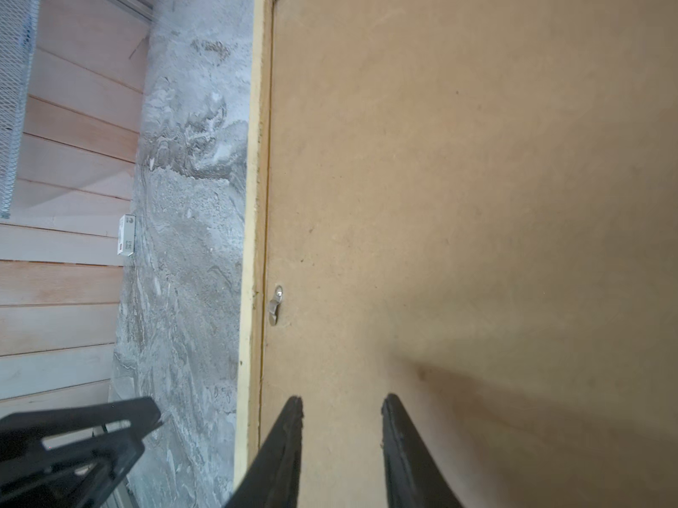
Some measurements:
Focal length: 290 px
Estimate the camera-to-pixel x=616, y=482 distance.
7.3 cm
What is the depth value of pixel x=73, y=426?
15.9 cm
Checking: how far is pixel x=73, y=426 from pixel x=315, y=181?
18.4 cm
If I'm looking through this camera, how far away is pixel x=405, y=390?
11.4 cm
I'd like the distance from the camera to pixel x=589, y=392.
7.8 cm
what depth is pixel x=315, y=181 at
16.0 cm
